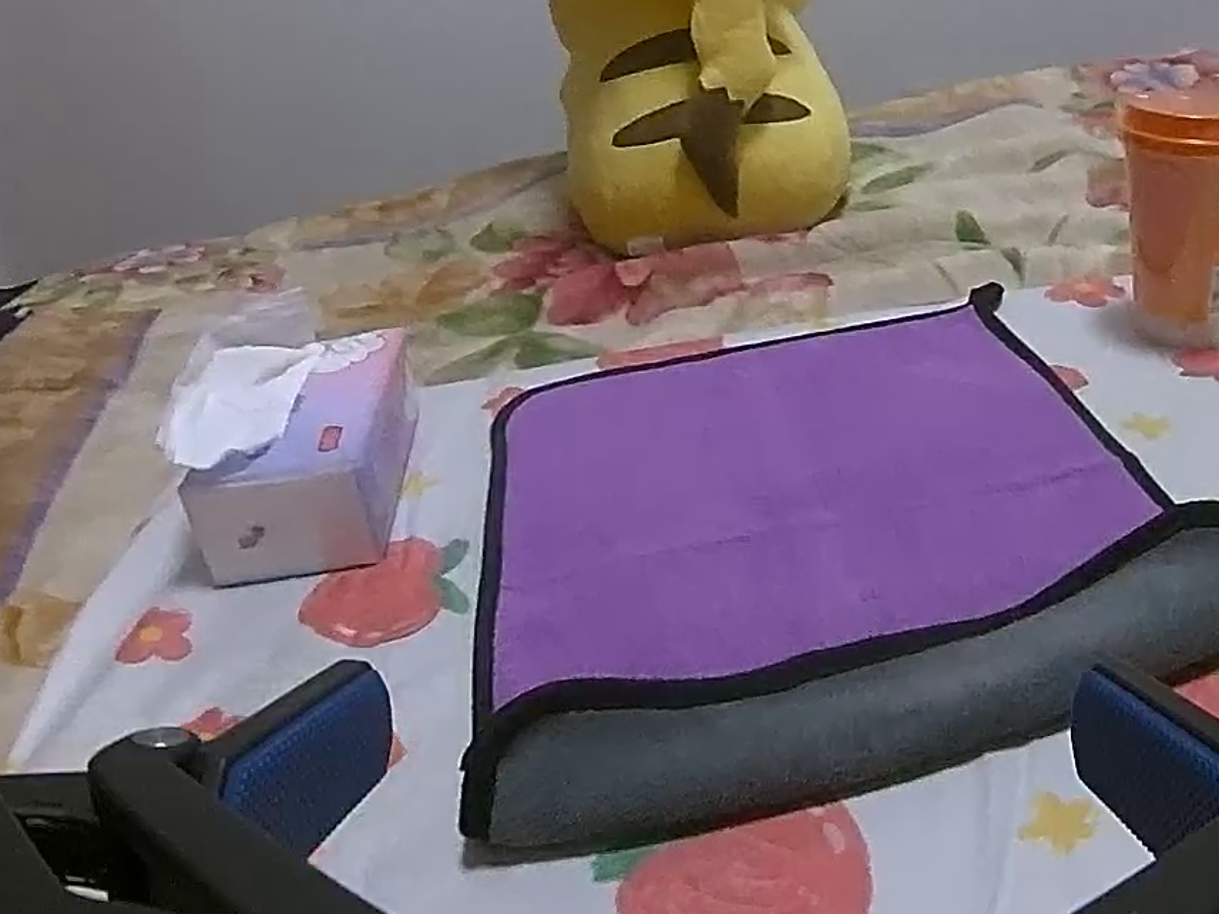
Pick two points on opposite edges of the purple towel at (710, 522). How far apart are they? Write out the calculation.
Real span ≈ 29.5 cm
Edge pixels: (484, 572), (1108, 437)
Span in pixels = √((1108 - 484)² + (572 - 437)²) = 638 px
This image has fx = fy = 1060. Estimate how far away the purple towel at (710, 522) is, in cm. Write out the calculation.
Distance = focal length · real span / span in pixels = 1060 · 29.5 / 638 = 49.0 cm
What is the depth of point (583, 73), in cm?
84.2
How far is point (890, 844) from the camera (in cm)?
30.4
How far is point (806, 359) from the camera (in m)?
0.597
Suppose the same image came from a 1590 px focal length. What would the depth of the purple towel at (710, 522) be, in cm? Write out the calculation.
Distance = focal length · real span / span in pixels = 1590 · 29.5 / 638 = 73.5 cm
